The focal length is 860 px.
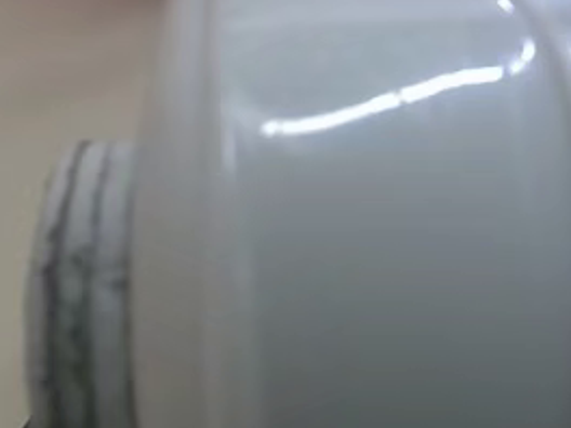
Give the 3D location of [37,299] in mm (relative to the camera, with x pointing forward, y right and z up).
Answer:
(52, -15, -5)

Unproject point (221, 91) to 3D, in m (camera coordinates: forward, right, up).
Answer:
(0.055, -0.004, 0.008)

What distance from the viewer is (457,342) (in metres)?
0.049

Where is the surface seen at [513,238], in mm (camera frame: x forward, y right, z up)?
(51, 13, -1)

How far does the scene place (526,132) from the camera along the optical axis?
0.054 meters

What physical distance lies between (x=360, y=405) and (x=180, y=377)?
10 millimetres

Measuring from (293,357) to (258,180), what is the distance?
1.1 centimetres

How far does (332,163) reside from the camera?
0.052 metres

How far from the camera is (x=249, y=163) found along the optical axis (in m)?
0.051

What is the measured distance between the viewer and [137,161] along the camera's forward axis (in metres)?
0.054

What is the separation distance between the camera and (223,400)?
0.047 m

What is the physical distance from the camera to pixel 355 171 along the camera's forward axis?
5.2cm

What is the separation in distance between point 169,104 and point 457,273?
0.84 inches

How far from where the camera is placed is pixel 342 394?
0.156 ft

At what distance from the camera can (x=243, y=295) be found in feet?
0.157
